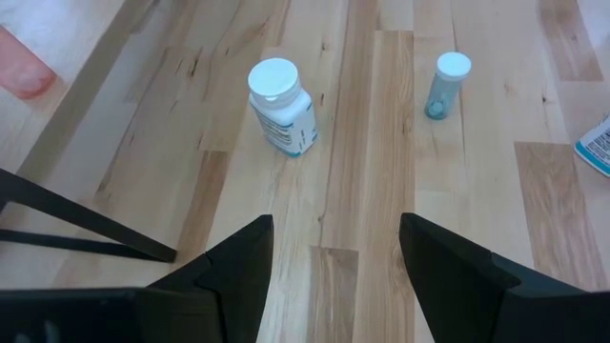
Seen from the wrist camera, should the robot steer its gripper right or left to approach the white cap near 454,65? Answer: right
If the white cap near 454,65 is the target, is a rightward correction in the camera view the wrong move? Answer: no
